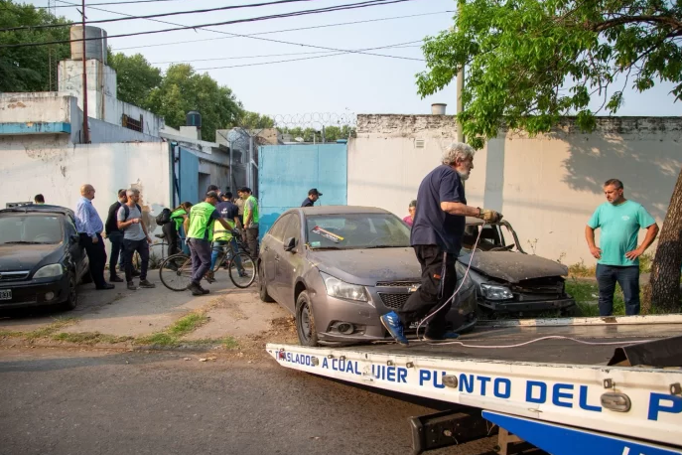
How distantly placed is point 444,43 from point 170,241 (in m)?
7.13

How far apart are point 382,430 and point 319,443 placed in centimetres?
52

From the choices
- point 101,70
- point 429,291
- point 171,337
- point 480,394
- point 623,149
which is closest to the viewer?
point 480,394

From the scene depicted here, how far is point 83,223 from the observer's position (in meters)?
9.51

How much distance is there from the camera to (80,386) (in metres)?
5.10

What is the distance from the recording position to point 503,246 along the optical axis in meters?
8.42

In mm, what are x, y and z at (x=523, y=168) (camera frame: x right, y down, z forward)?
(4215, -1363, 12586)

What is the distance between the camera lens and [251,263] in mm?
10199

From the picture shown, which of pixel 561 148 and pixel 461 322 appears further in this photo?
pixel 561 148

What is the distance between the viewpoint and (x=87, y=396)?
15.8ft

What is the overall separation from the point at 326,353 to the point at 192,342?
2774mm

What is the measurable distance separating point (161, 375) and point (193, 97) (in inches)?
1840

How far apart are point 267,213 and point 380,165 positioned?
3.22 m

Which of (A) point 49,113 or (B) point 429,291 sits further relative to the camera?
(A) point 49,113

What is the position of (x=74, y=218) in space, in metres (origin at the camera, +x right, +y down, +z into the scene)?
(-4.79, -0.17, 9.83)

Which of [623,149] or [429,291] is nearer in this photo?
[429,291]

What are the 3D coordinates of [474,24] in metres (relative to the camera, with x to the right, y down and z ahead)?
(2.45, -3.74, 10.07)

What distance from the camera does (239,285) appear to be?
32.0 ft

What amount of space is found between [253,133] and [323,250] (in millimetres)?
13785

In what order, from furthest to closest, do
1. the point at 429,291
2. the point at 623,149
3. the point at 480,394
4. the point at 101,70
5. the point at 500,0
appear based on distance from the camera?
the point at 101,70
the point at 623,149
the point at 500,0
the point at 429,291
the point at 480,394

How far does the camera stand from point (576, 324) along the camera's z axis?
5260 millimetres

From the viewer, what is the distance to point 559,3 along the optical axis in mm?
8706

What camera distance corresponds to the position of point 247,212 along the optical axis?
11989 millimetres
